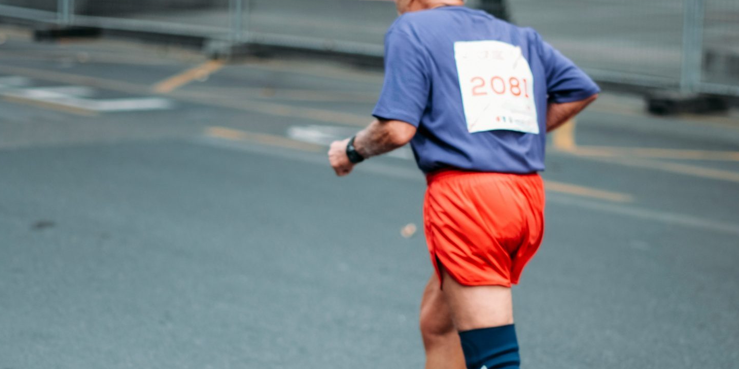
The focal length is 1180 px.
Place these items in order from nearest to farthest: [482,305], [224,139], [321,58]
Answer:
[482,305] < [224,139] < [321,58]

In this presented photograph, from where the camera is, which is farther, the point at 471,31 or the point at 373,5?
the point at 373,5

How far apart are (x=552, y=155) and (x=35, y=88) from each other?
5.40 meters

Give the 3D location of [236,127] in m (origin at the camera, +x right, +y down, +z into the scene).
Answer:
(-1.14, -0.48, 10.06)

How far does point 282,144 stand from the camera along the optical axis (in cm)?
941

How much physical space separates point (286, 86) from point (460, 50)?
9.63 meters

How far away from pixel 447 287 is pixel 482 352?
223 millimetres

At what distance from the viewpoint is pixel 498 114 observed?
134 inches

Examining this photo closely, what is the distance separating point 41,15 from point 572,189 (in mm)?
11131

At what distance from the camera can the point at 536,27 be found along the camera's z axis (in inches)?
732

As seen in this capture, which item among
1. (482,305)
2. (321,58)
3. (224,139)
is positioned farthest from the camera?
(321,58)

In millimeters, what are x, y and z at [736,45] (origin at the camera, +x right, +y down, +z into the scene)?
(4217, -1598, 13665)

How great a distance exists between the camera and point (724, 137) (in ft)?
35.0

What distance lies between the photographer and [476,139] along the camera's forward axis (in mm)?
3373

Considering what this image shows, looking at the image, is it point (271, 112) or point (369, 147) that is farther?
point (271, 112)

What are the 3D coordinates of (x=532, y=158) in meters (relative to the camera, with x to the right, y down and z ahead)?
(0.48, -0.08, 3.48)

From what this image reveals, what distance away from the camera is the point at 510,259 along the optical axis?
137 inches

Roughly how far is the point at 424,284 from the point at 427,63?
263 centimetres

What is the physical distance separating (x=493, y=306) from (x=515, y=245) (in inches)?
8.3

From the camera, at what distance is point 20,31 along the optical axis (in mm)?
17297

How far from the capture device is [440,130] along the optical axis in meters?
3.39

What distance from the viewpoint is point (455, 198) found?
3.36 m

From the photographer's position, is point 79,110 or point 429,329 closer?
point 429,329
